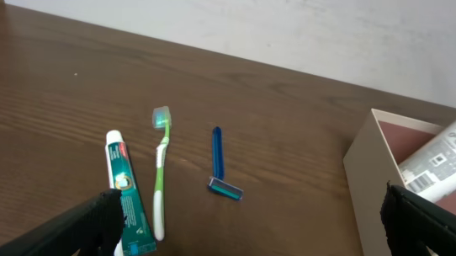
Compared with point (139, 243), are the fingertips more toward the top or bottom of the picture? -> top
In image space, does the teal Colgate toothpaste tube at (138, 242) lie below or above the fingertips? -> below
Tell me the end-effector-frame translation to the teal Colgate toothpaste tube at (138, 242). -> 9.3 centimeters left, 13.5 centimeters down, 8.5 centimeters forward
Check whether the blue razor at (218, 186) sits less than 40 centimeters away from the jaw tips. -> yep
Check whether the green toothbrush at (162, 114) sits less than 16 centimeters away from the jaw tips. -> nope
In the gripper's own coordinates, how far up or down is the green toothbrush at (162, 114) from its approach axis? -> 10.2 centimeters down
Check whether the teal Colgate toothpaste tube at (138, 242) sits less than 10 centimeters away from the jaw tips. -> nope
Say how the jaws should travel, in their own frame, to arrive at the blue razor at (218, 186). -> 3.2 centimeters left, 13.8 centimeters down, 15.8 centimeters forward
